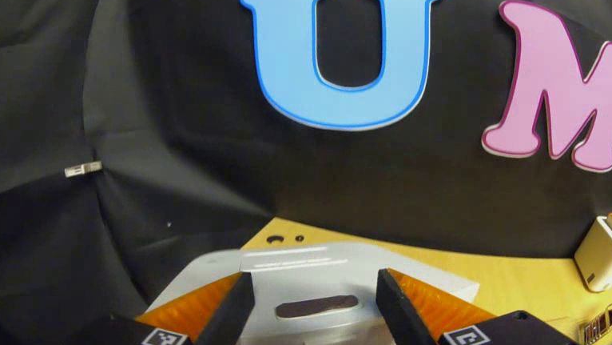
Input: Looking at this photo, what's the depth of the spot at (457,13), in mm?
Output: 252 mm
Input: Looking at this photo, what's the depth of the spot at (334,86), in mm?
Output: 382 mm
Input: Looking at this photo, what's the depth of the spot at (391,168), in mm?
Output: 447 mm
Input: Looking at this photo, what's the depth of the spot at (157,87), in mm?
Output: 509 mm
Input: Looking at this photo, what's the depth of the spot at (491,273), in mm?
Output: 456 mm
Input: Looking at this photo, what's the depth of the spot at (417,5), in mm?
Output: 267 mm
